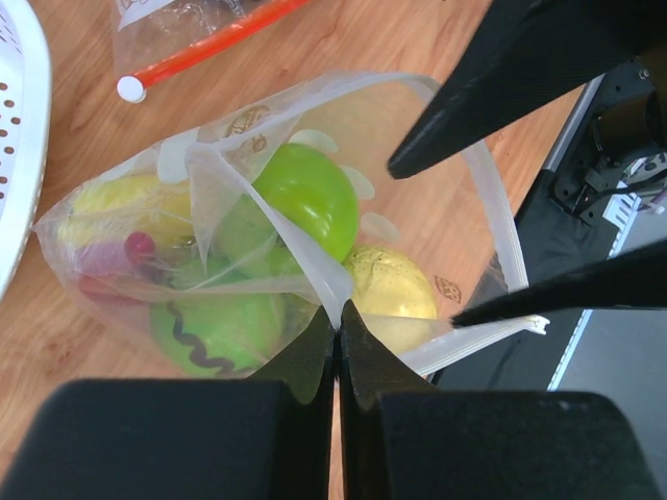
From where this photo was taken, how far away is the fake food at x=302, y=198?
(A) 104 mm
(B) 392 mm
(C) 202 mm
(D) 761 mm
Answer:
(C) 202 mm
Not the pixel distance, the real one: how far is the fake food at x=302, y=198 from the point at x=27, y=113?
(A) 320 mm
(B) 461 mm
(C) 154 mm
(D) 222 mm
Answer:
(C) 154 mm
Tell me if the point at x=465, y=105 is nearer to the camera than 180 mm.
(A) Yes
(B) No
Answer:
(A) Yes
What's the distance between the point at x=465, y=105 and the point at x=641, y=42?
(A) 6 mm
(B) 25 mm
(C) 54 mm
(D) 12 mm
Answer:
(C) 54 mm
Between the point at x=538, y=139 and the point at x=112, y=84, how far is it?
(A) 110 mm
(B) 397 mm
(C) 754 mm
(D) 209 mm
Answer:
(B) 397 mm
What is the range offset of the point at x=538, y=139 behind the point at x=641, y=42?
(A) 312 mm
(B) 209 mm
(C) 140 mm
Answer:
(A) 312 mm
farther from camera: the point at x=112, y=84 or the point at x=27, y=113?
(A) the point at x=27, y=113
(B) the point at x=112, y=84
Answer:
(B) the point at x=112, y=84
